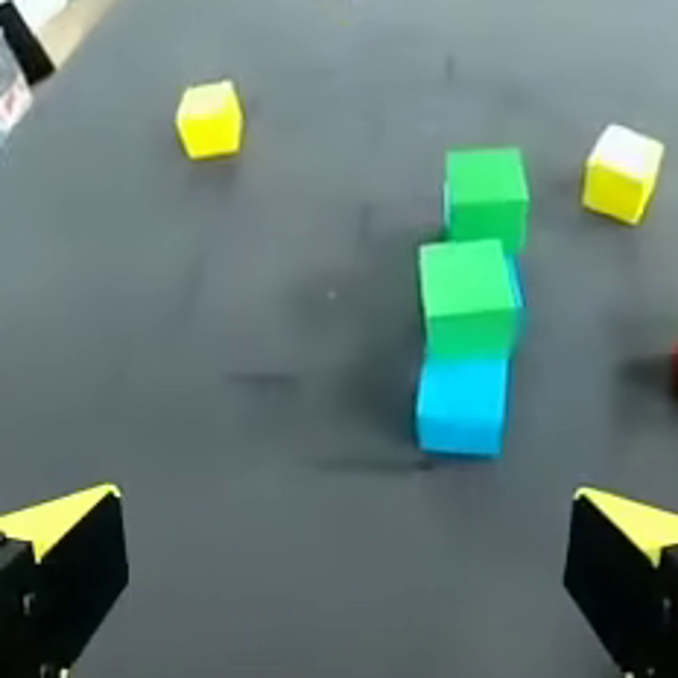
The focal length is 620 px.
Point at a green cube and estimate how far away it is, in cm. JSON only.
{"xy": [469, 296], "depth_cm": 19.7}
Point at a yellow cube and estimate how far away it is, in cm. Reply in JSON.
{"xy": [208, 115], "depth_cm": 34.1}
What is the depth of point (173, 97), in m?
0.419
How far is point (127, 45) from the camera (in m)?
0.497
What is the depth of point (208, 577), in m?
0.206
